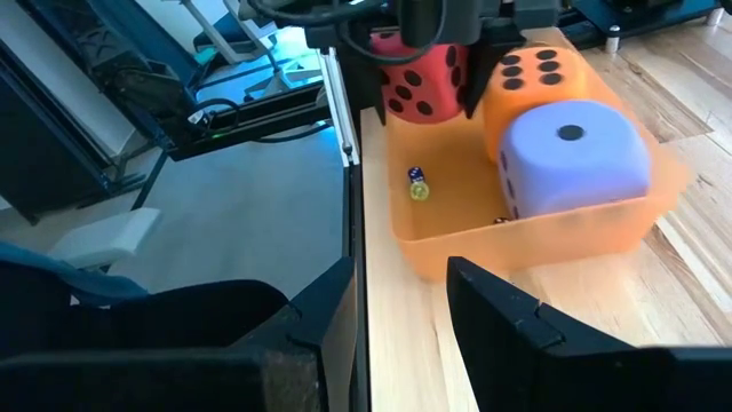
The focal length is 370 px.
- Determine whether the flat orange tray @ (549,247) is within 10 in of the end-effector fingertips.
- yes
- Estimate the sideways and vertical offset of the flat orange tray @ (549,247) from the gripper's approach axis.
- right by 4.4 in; down by 2.5 in
